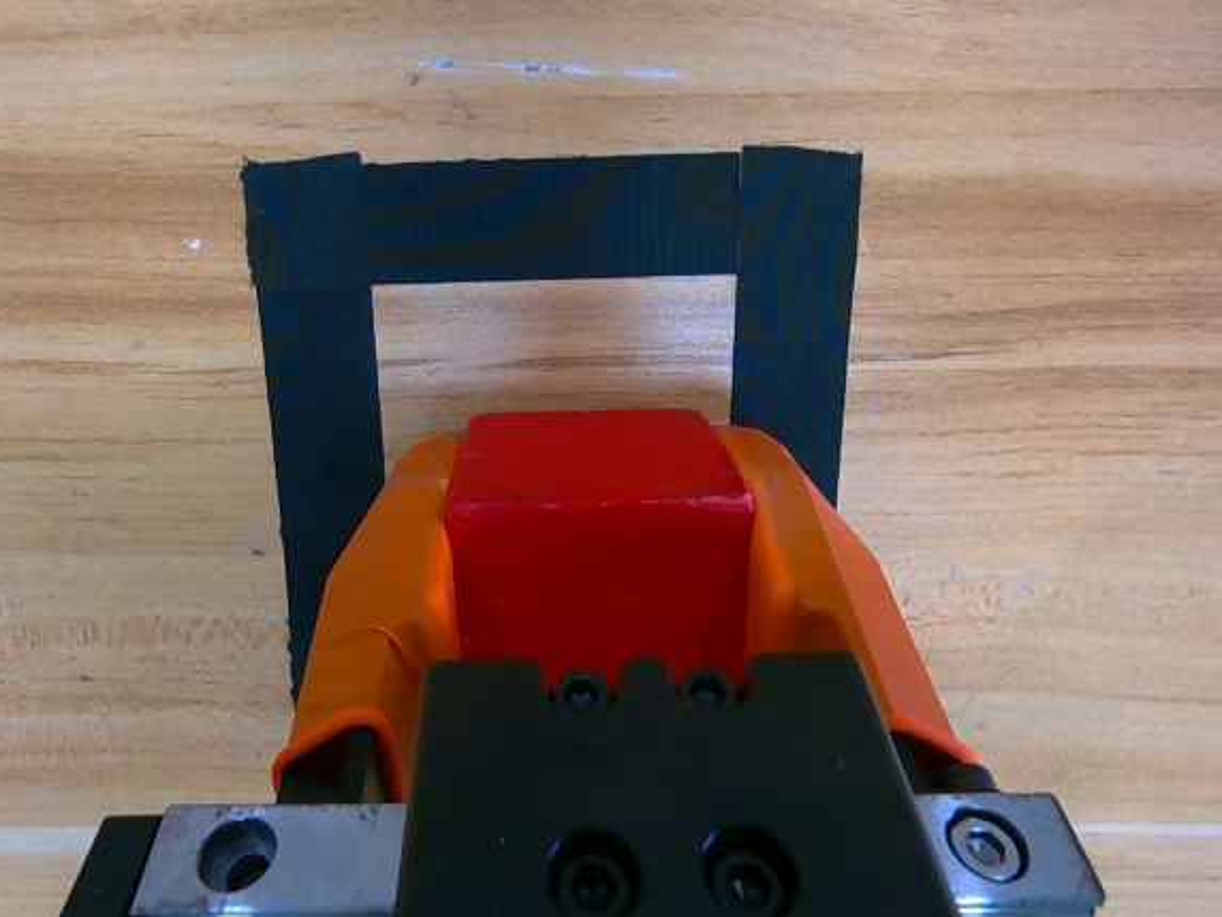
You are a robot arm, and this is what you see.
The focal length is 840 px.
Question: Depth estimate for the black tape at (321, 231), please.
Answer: 14.2 centimetres

